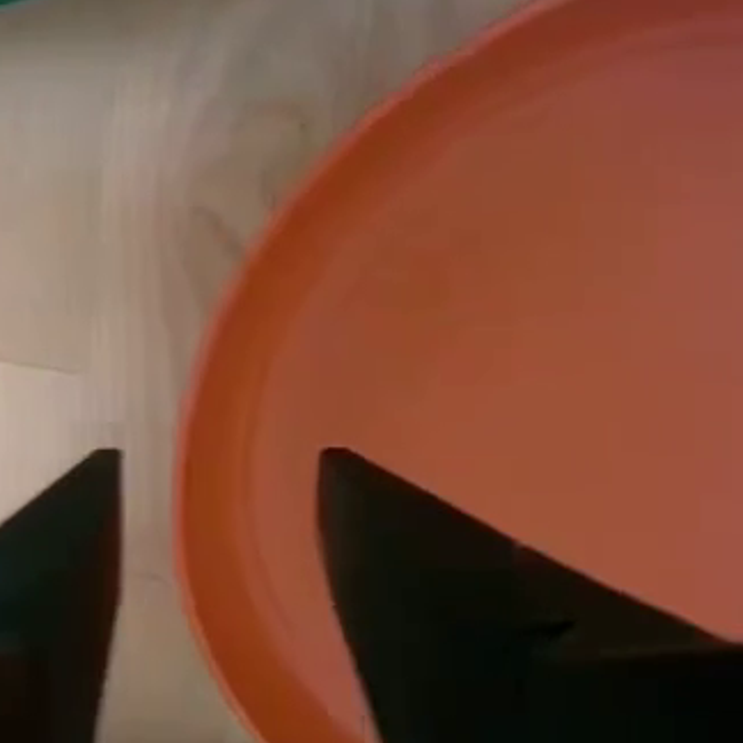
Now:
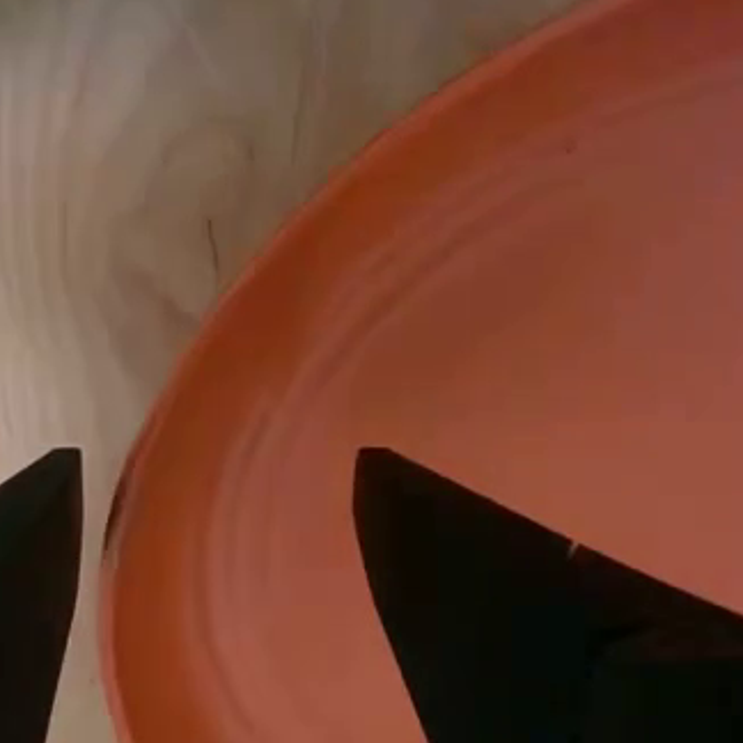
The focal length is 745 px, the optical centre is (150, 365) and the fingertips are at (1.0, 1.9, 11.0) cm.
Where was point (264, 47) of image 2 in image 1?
[316, 49]
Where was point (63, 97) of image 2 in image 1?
[167, 85]
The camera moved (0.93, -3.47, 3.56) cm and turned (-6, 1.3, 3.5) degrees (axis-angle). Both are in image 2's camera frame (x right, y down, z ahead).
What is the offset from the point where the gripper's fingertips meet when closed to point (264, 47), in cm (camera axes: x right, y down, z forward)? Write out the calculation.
Same point in image 1: (316, 49)
Lens distortion: small
Corrected for the turn = (316, 49) rotated by (6, -1.3, -3.5) degrees = (284, -56)
Parallax in y = -56 - 47 = -103 px
Pixels from centre = -56 - 365 = -421 px
Depth = (focal length × move down - pixels from centre × move ahead) / parallax = (745 × (-3.47) - (-421) × 3.56) / (-103) = (-2585.15 - (-1498.76)) / (-103) = -1086.39 / (-103) = 10.5 cm
Right of the camera = (x - centre x) × depth / focal length = (264 - 150) × 10.5 / 745 = 1.6 cm
Down from the camera = (y - centre y) × depth / focal length = (47 - 365) × 10.5 / 745 = -4.5 cm
Offset = (right, down, depth) - fingertips = (1.6, -4.5, 10.5) - (1.0, 1.9, 11.0) = (0.6, -6.4, -0.5) cm
Between the fingers? no
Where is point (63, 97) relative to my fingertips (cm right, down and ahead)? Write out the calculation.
Same point in image 1: (167, 85)
Lens distortion: small
Corrected for the turn = (167, 85) rotated by (6, -1.3, -3.5) degrees = (130, -8)
Parallax in y = -8 - 97 = -105 px
Pixels from centre = -8 - 365 = -373 px
Depth = (focal length × move down - pixels from centre × move ahead) / parallax = (745 × (-3.47) - (-373) × 3.56) / (-105) = (-2585.15 - (-1327.88)) / (-105) = -1257.27 / (-105) = 12.0 cm
Right of the camera = (x - centre x) × depth / focal length = (63 - 150) × 12.0 / 745 = -1.4 cm
Down from the camera = (y - centre y) × depth / focal length = (97 - 365) × 12.0 / 745 = -4.3 cm
Offset = (right, down, depth) - fingertips = (-1.4, -4.3, 12.0) - (1.0, 1.9, 11.0) = (-2.4, -6.2, 1.0) cm
Between the fingers? no
